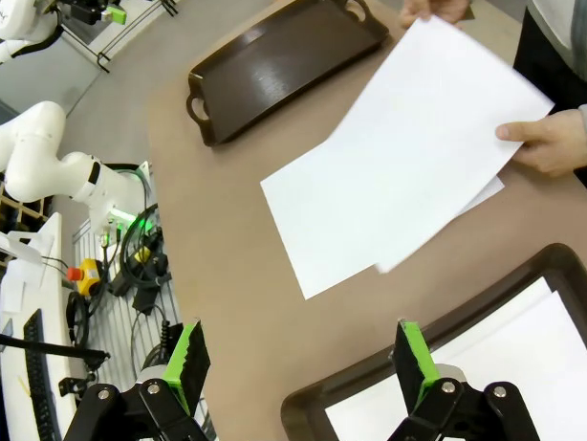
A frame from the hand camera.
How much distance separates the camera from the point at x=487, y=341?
Estimated at 31.7 centimetres.

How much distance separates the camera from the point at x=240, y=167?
Estimated at 57.7 centimetres.

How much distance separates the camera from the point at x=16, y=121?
Estimated at 59.0 centimetres.

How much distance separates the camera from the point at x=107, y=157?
Estimated at 265.1 centimetres.

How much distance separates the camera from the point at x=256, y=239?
Estimated at 50.7 centimetres.

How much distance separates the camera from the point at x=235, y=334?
Estimated at 46.3 centimetres.

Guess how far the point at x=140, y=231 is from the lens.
Maybe 83.8 centimetres.

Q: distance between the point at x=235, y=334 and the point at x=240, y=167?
Looks like 27.4 centimetres.

